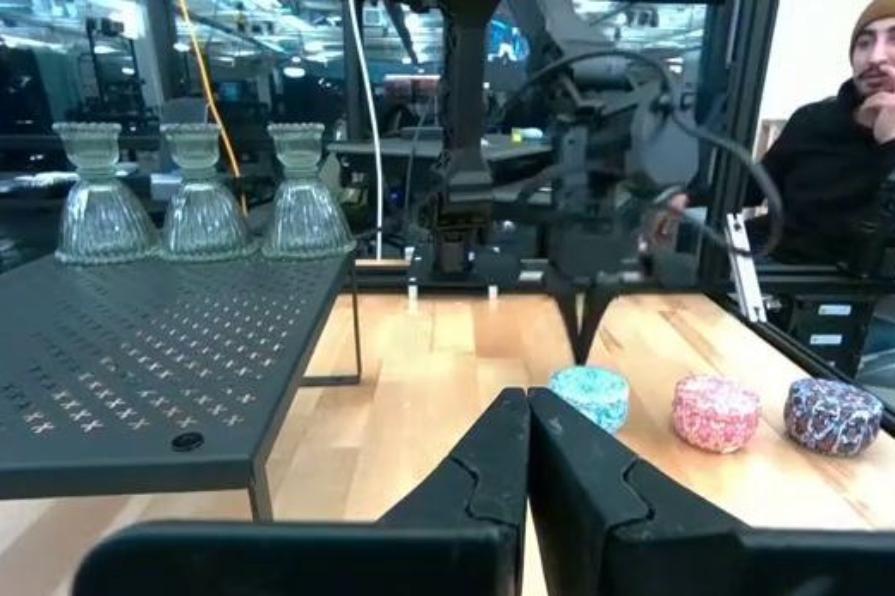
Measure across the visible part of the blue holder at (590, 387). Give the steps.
Real span ≈ 5.8 cm
Edges: (567, 370), (627, 413)
Apparent span = √((627 − 567)² + (413 − 370)²) = 74 px
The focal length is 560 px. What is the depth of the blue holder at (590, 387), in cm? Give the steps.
Distance = focal length × real span / apparent span = 560 × 5.8 / 74 = 43.9 cm
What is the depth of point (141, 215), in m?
0.407
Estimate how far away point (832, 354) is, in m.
0.790
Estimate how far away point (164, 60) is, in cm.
313.3
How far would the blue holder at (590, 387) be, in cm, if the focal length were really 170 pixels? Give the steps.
Distance = focal length × real span / apparent span = 170 × 5.8 / 74 = 13.3 cm
